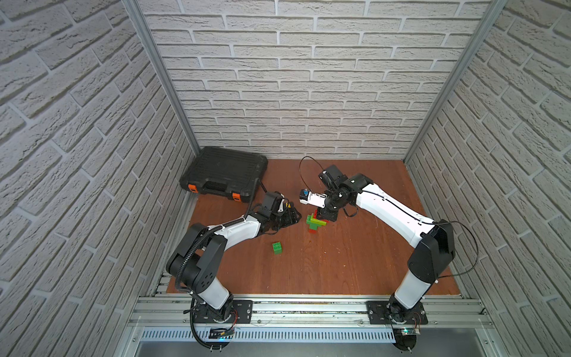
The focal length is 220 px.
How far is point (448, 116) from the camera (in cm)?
94.3
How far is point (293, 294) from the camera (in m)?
0.80
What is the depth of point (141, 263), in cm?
78.8
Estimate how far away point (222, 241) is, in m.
0.47
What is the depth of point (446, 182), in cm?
94.8
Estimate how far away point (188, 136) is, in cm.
110.5
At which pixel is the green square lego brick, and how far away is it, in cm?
(277, 246), 87.4 cm
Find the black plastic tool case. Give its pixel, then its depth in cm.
(234, 175), 107.5 cm
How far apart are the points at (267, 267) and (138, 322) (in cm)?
46.4
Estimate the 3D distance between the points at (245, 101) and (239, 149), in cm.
30.0
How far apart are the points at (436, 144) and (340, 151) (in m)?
0.46
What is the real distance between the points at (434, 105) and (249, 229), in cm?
98.9
